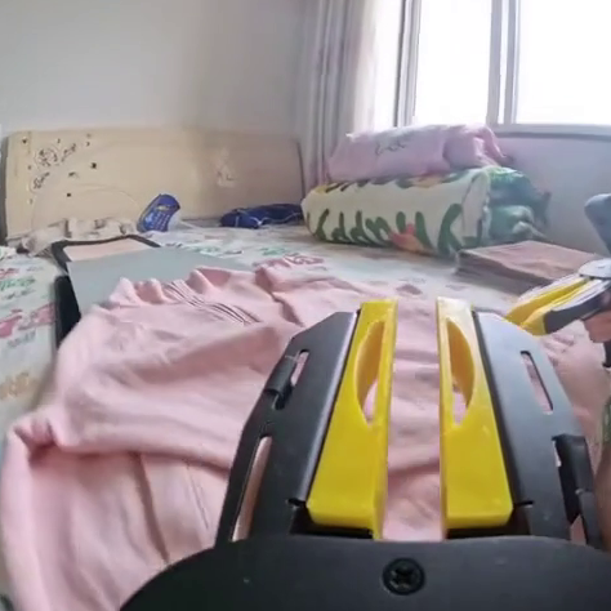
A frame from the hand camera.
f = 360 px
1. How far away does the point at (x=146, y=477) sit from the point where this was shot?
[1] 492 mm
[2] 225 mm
2
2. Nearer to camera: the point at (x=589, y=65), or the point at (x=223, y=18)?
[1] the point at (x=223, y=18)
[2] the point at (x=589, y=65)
2
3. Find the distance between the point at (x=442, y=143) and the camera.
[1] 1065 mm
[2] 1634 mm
1
